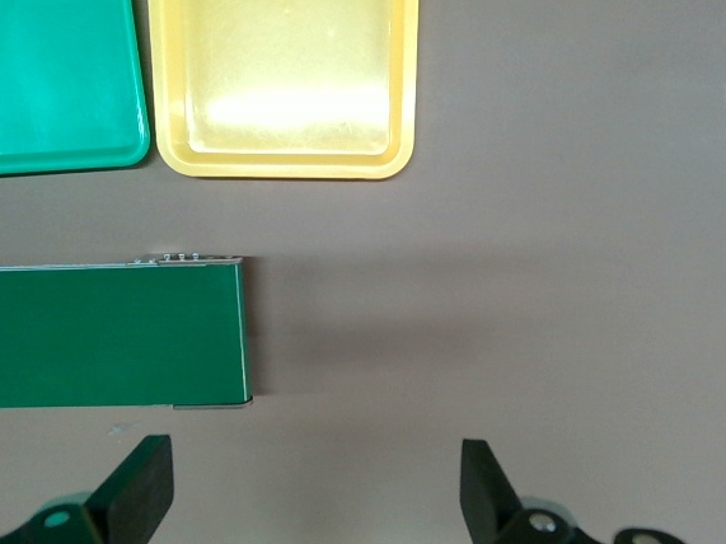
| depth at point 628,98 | 527 millimetres |
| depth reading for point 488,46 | 515 millimetres |
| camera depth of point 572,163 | 540 millimetres |
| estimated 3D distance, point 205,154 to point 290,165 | 96 millimetres |
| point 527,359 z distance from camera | 585 millimetres |
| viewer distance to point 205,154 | 527 millimetres |
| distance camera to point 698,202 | 551 millimetres |
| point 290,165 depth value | 515 millimetres |
